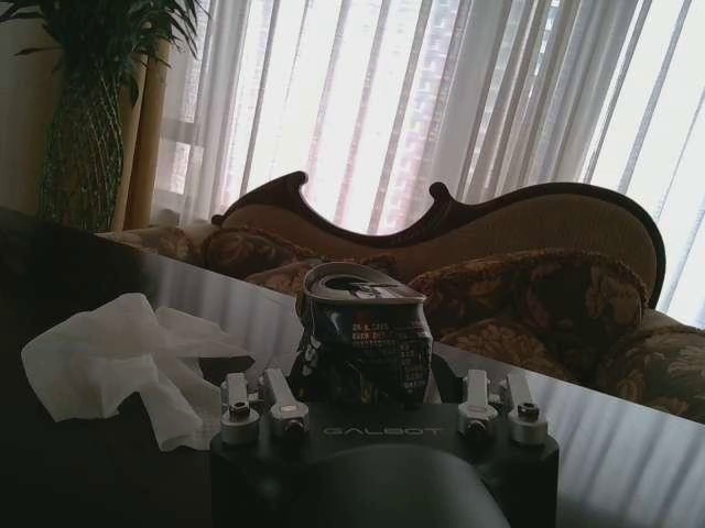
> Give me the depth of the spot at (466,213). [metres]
1.576 m
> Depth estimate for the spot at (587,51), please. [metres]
1.905 m
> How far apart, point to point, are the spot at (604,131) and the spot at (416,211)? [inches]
36.0 in
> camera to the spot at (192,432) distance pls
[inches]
8.1 in
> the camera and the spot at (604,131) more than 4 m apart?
No
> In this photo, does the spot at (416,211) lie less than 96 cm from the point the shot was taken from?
No
